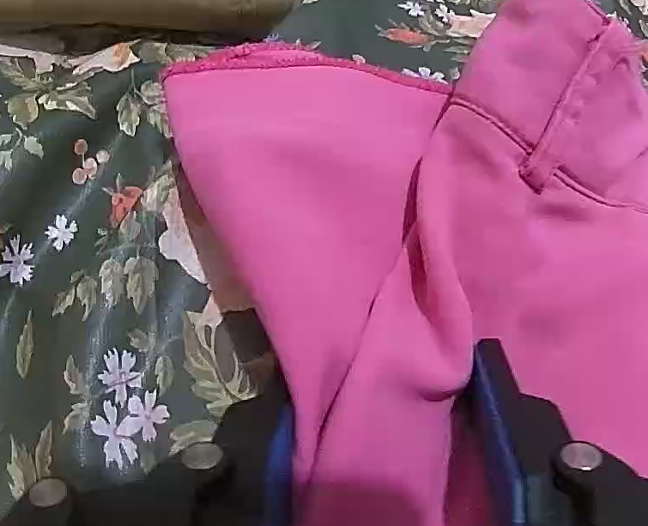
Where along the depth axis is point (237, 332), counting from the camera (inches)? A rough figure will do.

6 inches

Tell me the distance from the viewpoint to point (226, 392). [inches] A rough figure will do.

5 inches

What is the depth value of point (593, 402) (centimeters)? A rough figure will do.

11 centimeters

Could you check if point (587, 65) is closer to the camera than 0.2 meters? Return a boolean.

True

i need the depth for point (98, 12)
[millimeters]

187 millimeters

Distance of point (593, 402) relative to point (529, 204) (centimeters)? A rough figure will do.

5 centimeters

